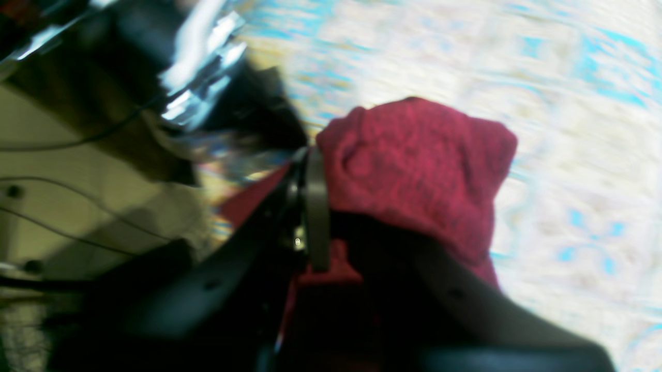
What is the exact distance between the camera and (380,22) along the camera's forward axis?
31.3cm

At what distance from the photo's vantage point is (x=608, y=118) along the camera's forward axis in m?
0.244

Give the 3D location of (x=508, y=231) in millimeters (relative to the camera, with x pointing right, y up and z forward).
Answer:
(143, -36, 229)

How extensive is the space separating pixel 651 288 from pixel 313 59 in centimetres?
35.1

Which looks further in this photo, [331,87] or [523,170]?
[331,87]

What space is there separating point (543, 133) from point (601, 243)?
0.099m

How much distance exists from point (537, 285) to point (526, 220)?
5.0 cm

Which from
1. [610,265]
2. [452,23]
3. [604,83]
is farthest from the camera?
[452,23]

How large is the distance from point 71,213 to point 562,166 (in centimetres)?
153.8

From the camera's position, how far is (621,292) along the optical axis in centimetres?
20.6

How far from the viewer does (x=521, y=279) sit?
217 millimetres

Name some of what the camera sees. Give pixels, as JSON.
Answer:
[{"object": "t-shirt", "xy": [414, 165]}]

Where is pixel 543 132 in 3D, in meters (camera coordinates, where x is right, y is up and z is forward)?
(0.187, 0.048, 0.248)

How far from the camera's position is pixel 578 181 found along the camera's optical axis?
0.232m

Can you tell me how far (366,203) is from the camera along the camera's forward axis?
0.276ft

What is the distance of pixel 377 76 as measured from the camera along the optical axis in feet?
0.958

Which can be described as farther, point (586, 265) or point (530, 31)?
point (530, 31)

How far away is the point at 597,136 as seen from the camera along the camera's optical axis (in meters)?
0.240
